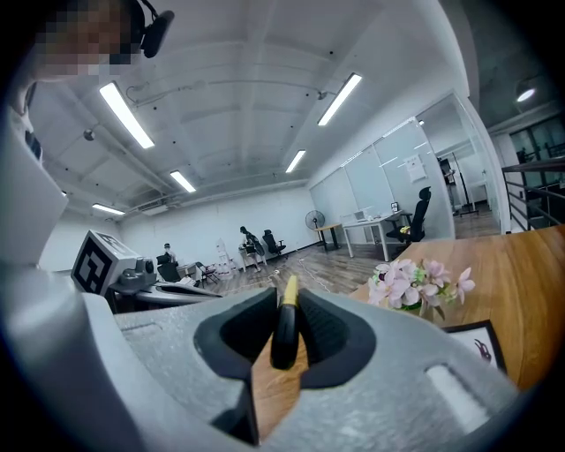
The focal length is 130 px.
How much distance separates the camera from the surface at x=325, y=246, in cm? roughly 437.6 cm
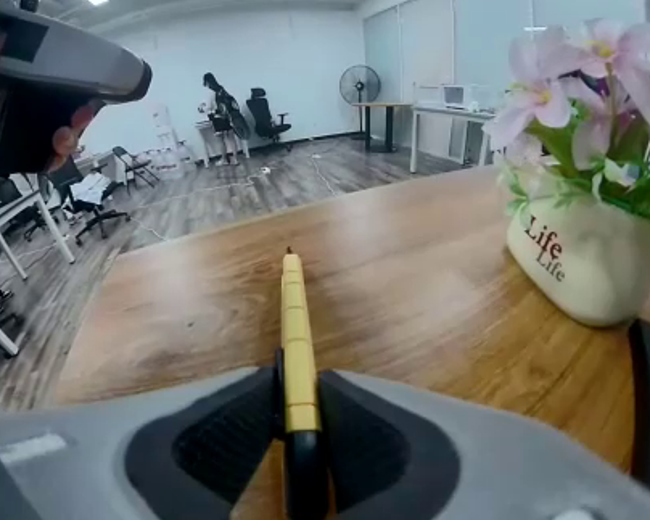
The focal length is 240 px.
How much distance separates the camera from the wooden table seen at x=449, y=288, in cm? roughly 16.9 cm
